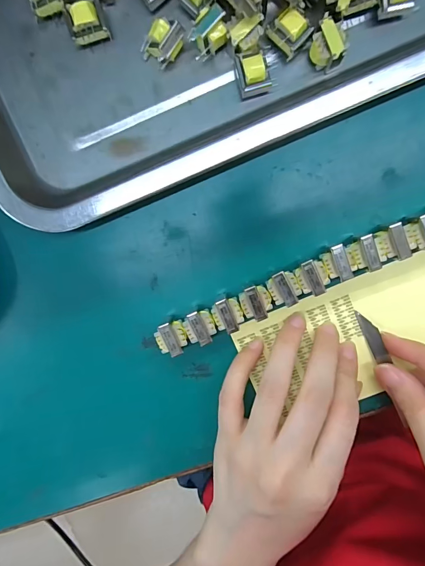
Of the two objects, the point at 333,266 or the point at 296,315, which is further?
the point at 296,315

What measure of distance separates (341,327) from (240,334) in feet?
0.206

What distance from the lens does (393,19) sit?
18.9cm

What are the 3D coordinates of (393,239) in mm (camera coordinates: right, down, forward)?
(98, -23, 187)

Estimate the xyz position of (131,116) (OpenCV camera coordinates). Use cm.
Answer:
(-4.7, -9.6, 20.4)

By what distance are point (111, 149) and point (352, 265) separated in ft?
0.502

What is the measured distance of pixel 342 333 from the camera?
216 mm

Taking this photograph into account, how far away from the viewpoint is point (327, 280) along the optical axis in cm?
19.4

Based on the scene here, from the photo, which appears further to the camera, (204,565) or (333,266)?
(204,565)

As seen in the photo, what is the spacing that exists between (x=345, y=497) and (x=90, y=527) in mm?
1117

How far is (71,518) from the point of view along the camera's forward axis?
1.033 metres

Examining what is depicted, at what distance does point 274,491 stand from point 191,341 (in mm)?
89

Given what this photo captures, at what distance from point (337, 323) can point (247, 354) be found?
6.0cm

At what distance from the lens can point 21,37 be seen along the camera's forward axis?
199mm

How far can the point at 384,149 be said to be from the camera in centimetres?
19.9

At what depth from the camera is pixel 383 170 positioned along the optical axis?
0.659 ft

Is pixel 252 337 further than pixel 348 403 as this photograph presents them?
Yes

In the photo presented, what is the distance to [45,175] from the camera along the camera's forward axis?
0.207 meters

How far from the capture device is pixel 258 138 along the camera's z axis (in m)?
0.185

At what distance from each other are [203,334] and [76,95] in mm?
155

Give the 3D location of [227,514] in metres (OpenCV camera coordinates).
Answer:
(0.009, 0.135, 0.203)
